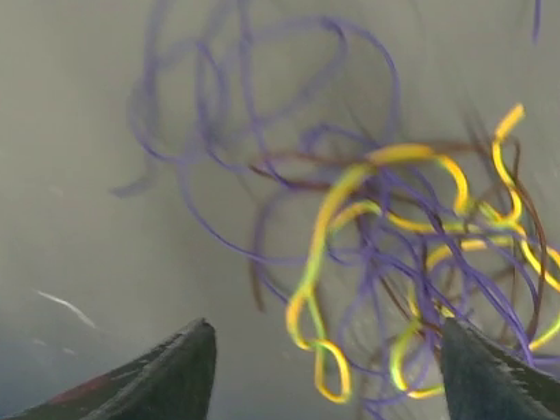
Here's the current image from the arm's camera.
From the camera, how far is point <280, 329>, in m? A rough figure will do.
roughly 0.28 metres
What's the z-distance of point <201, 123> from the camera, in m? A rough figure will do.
roughly 0.28 metres
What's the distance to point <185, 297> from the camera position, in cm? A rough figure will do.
roughly 29 centimetres
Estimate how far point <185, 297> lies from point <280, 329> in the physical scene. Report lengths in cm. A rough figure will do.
roughly 5 centimetres
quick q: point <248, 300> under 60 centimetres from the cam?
yes
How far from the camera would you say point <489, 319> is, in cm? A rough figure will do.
roughly 24 centimetres
